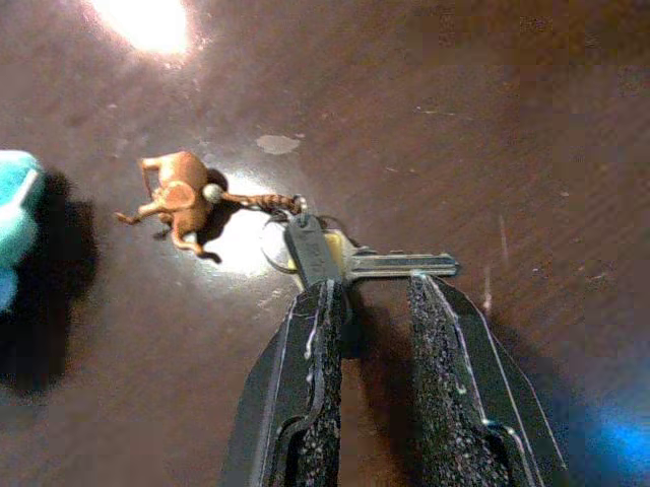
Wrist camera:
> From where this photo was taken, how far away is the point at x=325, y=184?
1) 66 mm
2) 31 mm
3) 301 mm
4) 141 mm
4)
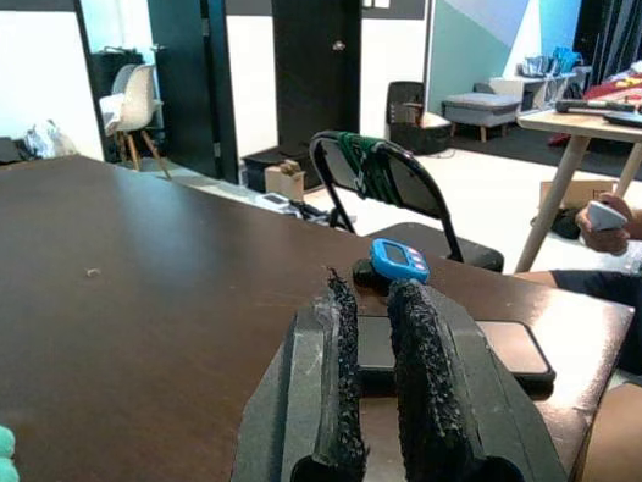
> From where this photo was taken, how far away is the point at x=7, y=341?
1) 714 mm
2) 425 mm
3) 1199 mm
2)
